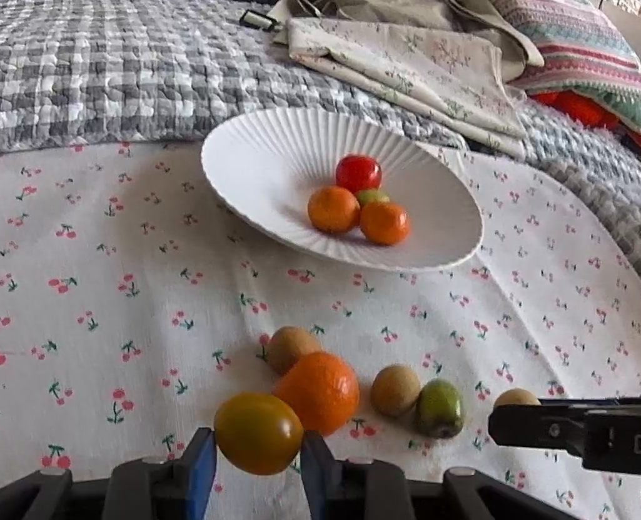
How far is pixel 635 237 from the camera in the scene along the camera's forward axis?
1.433ft

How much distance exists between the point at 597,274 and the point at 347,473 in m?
0.408

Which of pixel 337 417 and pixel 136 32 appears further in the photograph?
pixel 136 32

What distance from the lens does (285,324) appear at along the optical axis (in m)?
0.270

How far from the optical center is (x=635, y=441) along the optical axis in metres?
0.110

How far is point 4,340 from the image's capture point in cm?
20.8

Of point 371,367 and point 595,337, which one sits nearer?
point 371,367

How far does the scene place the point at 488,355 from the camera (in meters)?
0.295

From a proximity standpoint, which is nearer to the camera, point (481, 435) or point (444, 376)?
point (481, 435)

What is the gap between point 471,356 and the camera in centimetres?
29.0

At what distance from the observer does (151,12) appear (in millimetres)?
584

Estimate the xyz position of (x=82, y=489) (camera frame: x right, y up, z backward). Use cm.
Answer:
(-5.0, -4.8, -8.1)

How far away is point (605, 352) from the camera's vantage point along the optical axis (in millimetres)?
336

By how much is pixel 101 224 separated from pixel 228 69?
219mm

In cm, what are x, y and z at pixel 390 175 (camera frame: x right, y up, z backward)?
(6.2, 7.5, -40.3)

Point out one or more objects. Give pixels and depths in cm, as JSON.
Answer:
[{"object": "olive-and-amber tomato", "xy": [258, 434], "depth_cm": 13.2}, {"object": "striped cushion", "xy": [571, 29], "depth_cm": 64.0}, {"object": "grey-and-white checked quilt", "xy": [46, 78], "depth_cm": 34.1}]

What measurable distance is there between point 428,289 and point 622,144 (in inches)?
29.43

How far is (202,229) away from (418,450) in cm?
19.8
